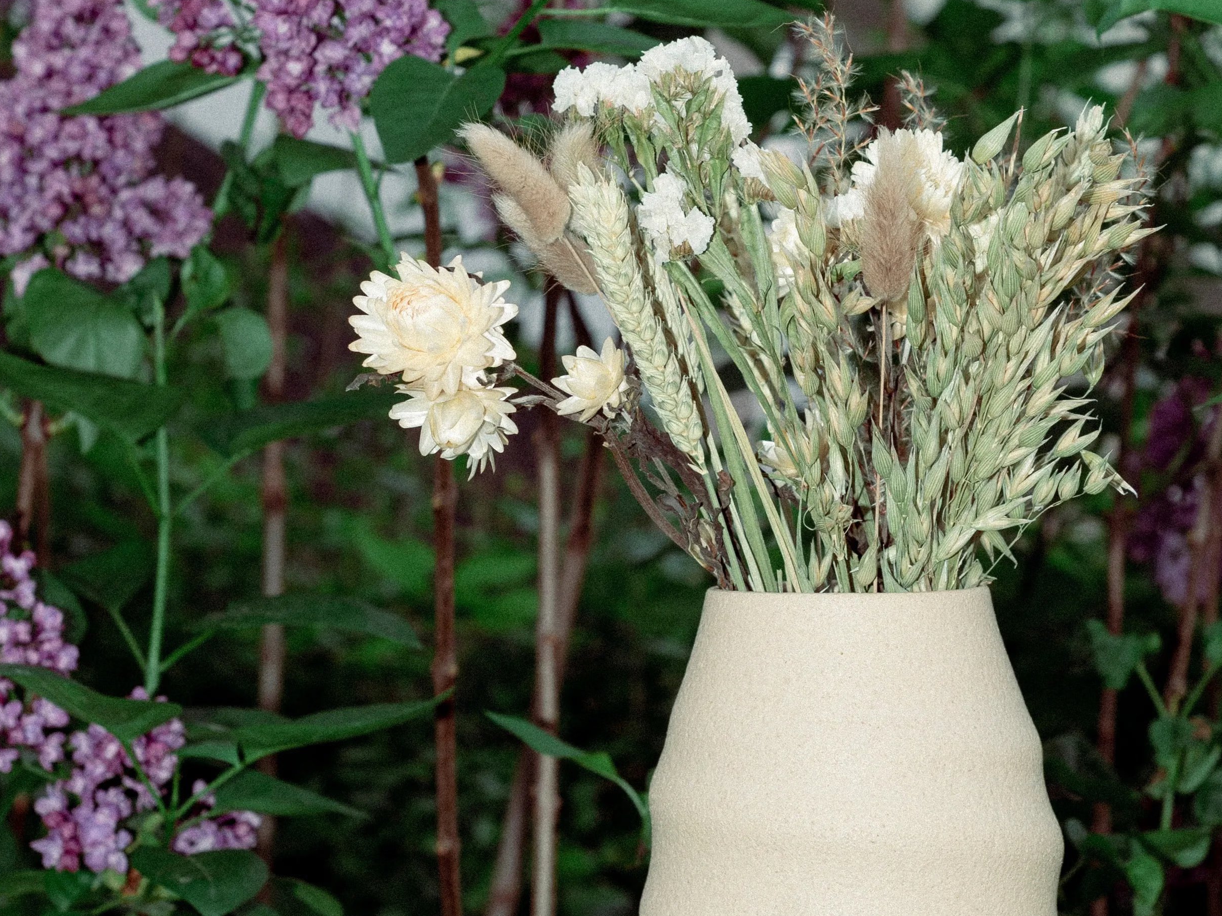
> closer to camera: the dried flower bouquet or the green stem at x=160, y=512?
the dried flower bouquet
